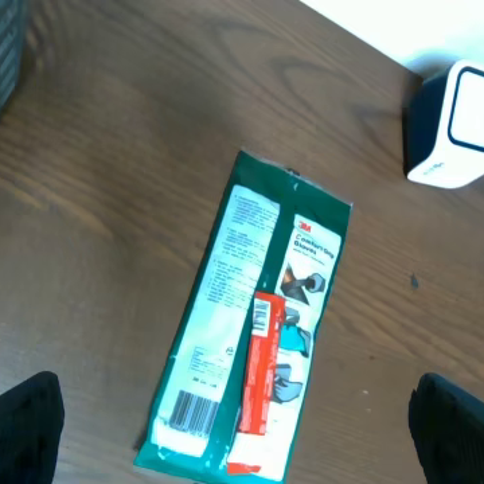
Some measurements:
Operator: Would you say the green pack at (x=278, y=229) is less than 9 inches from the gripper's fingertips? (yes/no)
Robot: No.
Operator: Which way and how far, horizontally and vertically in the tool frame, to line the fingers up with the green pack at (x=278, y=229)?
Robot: 1.7 inches to the right, 4.2 inches down.
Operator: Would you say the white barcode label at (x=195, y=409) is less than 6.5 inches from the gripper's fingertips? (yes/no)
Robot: No.
